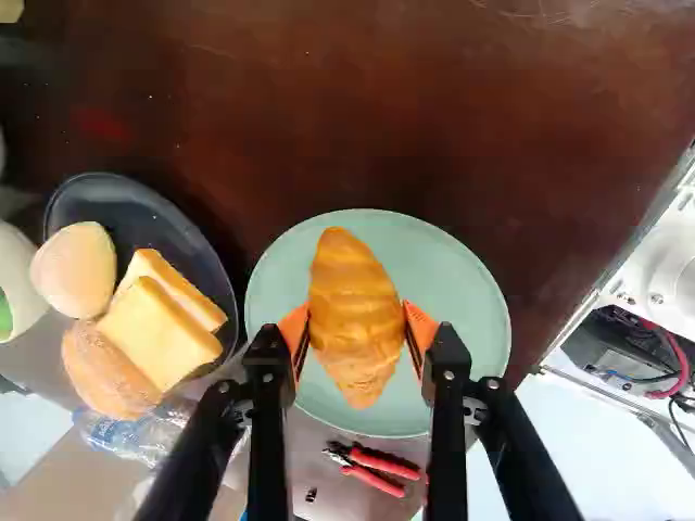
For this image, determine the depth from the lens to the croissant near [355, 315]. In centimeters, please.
15.2 cm, roughly.

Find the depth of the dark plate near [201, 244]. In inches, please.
The depth is 10.0 in.

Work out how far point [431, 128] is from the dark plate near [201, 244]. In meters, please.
I get 0.231 m.

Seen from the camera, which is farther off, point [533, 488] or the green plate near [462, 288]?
The green plate near [462, 288], it's more distant.

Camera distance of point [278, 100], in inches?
Roughly 8.0 in from the viewpoint.

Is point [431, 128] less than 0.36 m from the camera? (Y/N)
Y

